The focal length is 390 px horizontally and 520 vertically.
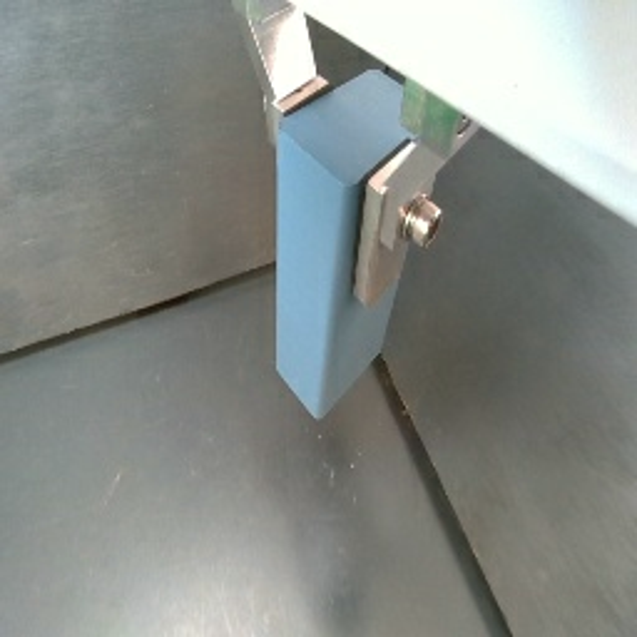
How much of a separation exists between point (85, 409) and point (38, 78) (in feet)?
0.53

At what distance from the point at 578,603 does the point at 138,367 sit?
0.863 feet

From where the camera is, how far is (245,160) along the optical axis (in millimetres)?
285

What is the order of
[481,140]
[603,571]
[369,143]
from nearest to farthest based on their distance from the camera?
[369,143] < [603,571] < [481,140]

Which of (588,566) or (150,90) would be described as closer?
(588,566)

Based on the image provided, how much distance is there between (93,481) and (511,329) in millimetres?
246

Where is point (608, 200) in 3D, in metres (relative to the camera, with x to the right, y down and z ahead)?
(0.048, -0.015, 0.062)

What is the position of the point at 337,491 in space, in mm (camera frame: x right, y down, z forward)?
(15, 74, 227)

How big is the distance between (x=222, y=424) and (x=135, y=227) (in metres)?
0.12

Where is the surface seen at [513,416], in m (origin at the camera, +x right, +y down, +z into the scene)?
(0.105, 0.037, 0.200)

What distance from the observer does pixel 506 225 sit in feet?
0.73

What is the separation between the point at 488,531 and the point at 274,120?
0.589ft

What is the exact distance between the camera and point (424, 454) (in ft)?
0.78

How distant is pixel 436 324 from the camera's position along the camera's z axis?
23.7cm

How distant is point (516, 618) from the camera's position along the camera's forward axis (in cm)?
18.3

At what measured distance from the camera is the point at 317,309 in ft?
0.48

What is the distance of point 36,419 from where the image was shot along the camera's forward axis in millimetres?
245

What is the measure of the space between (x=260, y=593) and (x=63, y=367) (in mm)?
176

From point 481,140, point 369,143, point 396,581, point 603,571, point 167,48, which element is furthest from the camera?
point 167,48

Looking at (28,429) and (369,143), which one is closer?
(369,143)

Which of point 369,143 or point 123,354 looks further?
point 123,354

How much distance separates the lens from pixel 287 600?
0.20 meters

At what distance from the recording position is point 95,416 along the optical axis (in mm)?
247
